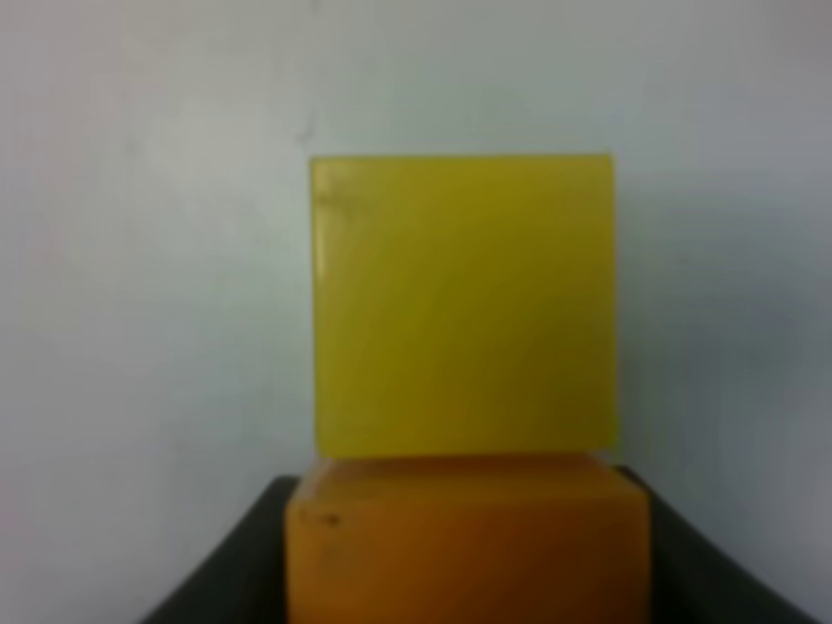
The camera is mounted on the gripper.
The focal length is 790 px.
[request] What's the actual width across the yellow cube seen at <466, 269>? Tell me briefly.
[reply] Maybe 0.038m.
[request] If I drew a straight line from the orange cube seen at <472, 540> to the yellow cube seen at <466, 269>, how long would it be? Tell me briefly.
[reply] Roughly 0.033m.
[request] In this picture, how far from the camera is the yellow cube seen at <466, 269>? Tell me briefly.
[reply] Approximately 0.100m.
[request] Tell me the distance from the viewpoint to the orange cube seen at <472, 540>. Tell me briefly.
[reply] Depth: 0.096m.
